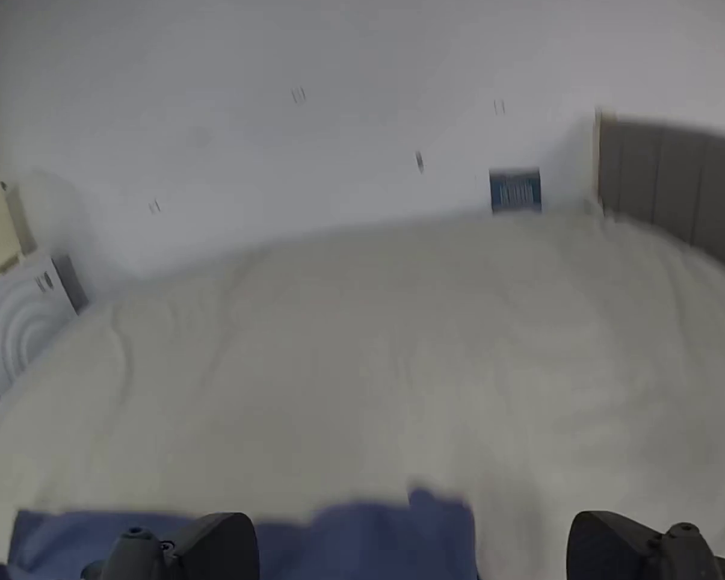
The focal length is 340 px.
| more distant of the point at <206, 217> / the point at <518, 235> | the point at <206, 217> |
| the point at <234, 280> z distance from camera | 34.4 in |
| straight-line distance the point at <150, 204> to the point at <234, 280> | 25.7 in |
| depth to the point at <492, 348> | 16.4 in |
| more distant of the point at <663, 442> / the point at <307, 142> | the point at <307, 142> |
| depth at the point at <150, 204> | 45.8 in |
